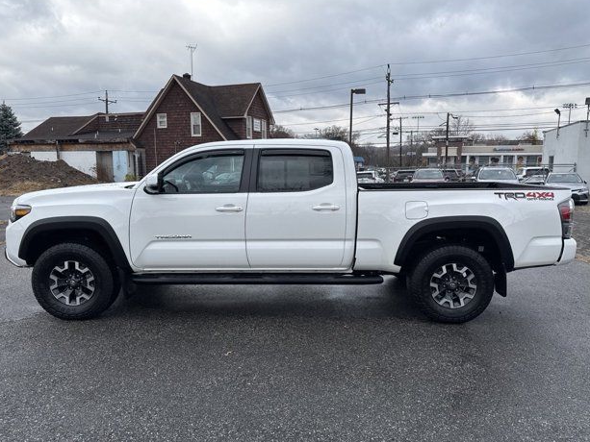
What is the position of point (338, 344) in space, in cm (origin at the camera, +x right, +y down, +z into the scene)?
(42, 120, 418)

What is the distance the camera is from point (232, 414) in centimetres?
302

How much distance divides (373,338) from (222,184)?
2.24 metres

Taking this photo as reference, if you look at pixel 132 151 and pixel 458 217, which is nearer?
pixel 458 217

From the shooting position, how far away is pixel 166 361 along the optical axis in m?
3.83

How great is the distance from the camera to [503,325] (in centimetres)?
470

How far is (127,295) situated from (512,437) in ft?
13.3

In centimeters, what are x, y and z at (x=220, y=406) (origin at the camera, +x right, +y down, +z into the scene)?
(-53, 134, 312)

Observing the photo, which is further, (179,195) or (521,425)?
(179,195)

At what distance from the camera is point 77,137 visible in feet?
118

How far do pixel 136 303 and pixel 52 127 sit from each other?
43099 millimetres

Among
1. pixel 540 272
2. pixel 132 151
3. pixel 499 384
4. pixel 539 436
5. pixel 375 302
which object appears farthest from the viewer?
pixel 132 151

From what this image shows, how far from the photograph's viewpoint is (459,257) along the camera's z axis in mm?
4567

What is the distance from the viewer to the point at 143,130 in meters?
32.0

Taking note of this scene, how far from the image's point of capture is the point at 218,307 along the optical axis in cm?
527

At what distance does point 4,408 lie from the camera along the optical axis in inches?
122

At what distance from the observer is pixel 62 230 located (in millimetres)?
4698

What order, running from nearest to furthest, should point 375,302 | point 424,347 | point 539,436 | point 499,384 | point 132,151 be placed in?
point 539,436 → point 499,384 → point 424,347 → point 375,302 → point 132,151

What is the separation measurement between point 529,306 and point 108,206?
5.11m

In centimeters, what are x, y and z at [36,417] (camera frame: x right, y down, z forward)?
(-178, 135, 299)

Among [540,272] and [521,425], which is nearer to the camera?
[521,425]

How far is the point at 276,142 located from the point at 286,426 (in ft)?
9.69

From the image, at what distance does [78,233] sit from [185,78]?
32183 millimetres
